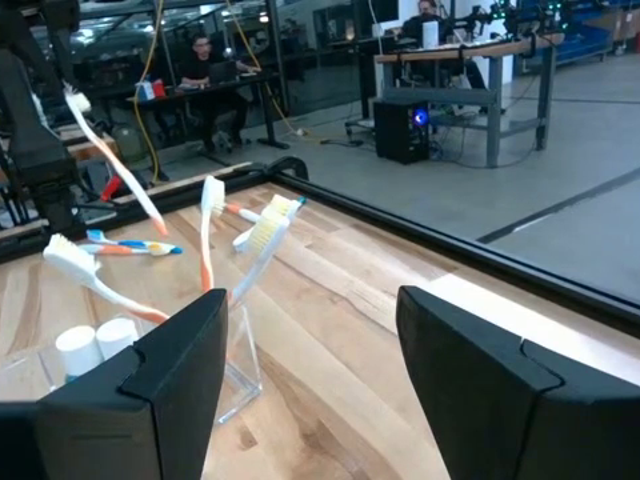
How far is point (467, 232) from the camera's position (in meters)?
2.369

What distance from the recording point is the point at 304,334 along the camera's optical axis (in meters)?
0.385

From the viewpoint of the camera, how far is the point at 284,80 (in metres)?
4.617

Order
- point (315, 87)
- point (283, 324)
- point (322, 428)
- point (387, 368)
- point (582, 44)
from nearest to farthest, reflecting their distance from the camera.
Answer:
point (322, 428)
point (387, 368)
point (283, 324)
point (315, 87)
point (582, 44)

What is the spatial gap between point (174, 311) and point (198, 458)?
38.3 centimetres

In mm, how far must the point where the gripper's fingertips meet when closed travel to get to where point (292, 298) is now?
334

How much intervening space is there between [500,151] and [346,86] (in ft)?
6.698

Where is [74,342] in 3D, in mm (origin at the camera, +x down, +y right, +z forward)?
(60, -144, 241)

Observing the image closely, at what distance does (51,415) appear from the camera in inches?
1.39

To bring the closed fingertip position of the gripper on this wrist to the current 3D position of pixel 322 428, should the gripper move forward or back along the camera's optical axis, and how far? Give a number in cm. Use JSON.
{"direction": "forward", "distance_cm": 18.0}

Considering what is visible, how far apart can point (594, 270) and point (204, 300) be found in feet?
7.217

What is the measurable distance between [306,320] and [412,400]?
5.07 inches

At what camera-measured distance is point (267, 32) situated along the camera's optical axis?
4297 mm

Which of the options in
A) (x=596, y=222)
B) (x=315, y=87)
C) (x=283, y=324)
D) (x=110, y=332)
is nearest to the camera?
(x=110, y=332)

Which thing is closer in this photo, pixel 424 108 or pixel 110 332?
pixel 110 332

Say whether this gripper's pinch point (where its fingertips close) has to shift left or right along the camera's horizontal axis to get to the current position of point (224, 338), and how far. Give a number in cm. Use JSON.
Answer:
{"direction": "left", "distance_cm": 2.2}

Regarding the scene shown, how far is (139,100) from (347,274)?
3458 mm

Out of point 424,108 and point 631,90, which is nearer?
point 424,108

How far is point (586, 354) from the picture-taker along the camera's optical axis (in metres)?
0.330

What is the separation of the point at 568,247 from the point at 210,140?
303.8 centimetres

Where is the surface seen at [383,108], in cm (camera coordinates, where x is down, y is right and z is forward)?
(-105.5, 49.8, 354.9)

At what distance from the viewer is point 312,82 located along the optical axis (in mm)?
4759

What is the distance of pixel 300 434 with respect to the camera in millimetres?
286

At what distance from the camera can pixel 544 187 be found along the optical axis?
2814mm

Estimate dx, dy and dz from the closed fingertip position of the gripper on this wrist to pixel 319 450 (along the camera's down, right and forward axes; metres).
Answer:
(0.114, -0.001, 0.165)

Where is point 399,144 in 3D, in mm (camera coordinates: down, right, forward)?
(-760, 620, 3539)

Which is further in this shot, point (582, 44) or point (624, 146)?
point (582, 44)
